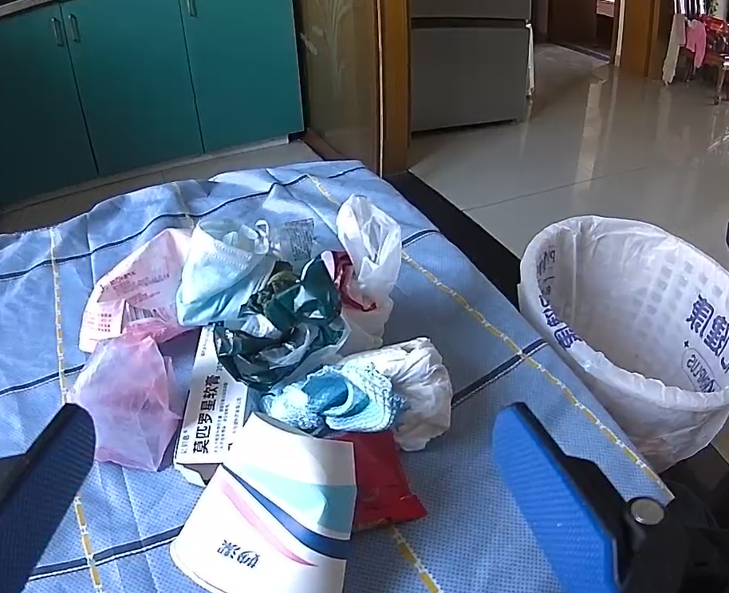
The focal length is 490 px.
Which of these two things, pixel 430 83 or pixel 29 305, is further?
pixel 430 83

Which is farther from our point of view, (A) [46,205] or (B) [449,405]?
(A) [46,205]

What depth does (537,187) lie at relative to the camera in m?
1.692

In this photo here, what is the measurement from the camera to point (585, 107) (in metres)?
2.548

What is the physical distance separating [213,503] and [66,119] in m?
1.756

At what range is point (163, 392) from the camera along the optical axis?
262mm

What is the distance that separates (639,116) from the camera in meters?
2.530

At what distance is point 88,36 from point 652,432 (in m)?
1.834

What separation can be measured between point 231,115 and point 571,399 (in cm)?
176.1

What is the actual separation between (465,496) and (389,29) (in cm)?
144.7

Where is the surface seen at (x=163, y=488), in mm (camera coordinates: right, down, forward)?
(-116, 116, 259)

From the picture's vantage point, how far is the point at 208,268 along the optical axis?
1.051ft

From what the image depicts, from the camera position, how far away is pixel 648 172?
73.47 inches

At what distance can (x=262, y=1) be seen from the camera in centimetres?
154.6

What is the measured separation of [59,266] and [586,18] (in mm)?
5653

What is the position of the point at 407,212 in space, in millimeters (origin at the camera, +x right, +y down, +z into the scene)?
(47, -87, 510)

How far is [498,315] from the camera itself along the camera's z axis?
0.389m

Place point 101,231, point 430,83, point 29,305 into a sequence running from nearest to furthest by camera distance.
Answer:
1. point 29,305
2. point 101,231
3. point 430,83

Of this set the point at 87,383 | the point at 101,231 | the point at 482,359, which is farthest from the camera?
the point at 101,231

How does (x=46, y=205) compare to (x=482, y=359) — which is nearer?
(x=482, y=359)

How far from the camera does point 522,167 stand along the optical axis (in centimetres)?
181.7

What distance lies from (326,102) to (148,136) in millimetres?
685

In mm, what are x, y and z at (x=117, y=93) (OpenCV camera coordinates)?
(-872, -733, 1495)
